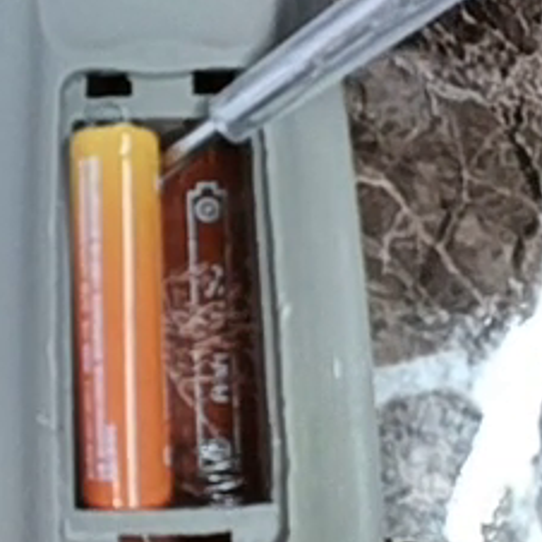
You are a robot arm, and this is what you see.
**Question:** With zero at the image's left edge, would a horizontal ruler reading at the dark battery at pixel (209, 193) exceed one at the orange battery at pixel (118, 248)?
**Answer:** yes

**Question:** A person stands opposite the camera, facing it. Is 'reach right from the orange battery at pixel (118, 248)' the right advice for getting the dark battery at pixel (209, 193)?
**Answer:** no

